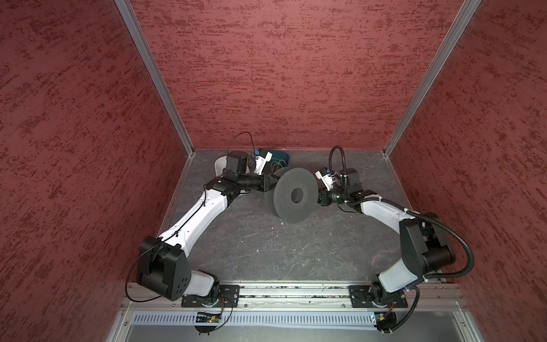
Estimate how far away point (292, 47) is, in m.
0.819
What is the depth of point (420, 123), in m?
0.989
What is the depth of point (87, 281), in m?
0.609
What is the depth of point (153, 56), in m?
0.861
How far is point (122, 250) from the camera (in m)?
0.742
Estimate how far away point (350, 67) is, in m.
0.878
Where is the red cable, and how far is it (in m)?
(355, 235), 0.916 m
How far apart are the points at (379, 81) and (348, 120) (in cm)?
23.2
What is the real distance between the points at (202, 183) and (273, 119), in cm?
50.6
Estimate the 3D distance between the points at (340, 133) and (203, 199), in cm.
88.0
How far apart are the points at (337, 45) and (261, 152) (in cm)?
52.6
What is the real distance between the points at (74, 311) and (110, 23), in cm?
89.0
